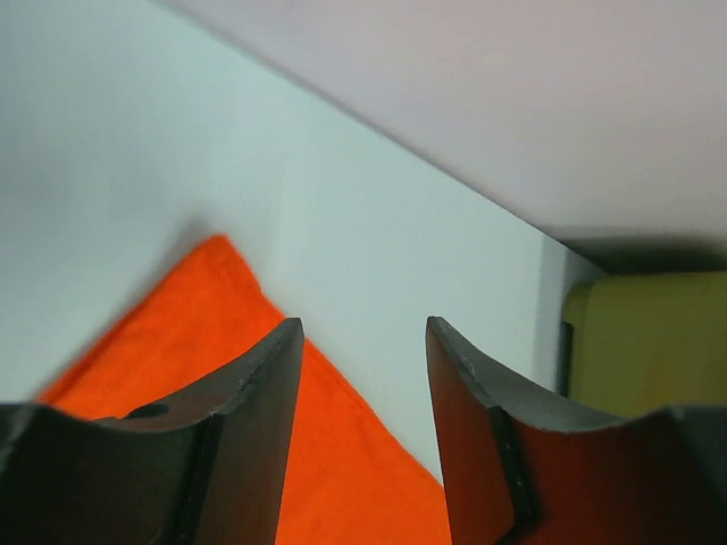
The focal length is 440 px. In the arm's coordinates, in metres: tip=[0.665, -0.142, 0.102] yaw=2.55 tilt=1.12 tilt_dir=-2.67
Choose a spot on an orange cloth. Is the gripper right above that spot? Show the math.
Orange cloth: pixel (357, 488)
Spot straight below the gripper: (239, 313)
Gap right in the image ≈ 0.076 m
Gap up in the image ≈ -0.106 m
Image right, in the arm's axes = (cos(yaw), sin(yaw)) = (cos(2.55), sin(2.55)) = (-0.830, 0.558)
Image up, in the arm's axes = (-sin(yaw), cos(yaw)) = (-0.558, -0.830)
Move = gap right · image right + gap up · image up = 0.076 · (-0.830, 0.558) + (-0.106) · (-0.558, -0.830) = (-0.004, 0.130) m
Goal = tip + move = (0.665, -0.142) + (-0.004, 0.130) = (0.661, -0.012) m
Length of the move = √((-0.004)² + 0.130²) = 0.130 m
Lined up (within 0.02 m)? 0.130 ≥ 0.02, so no
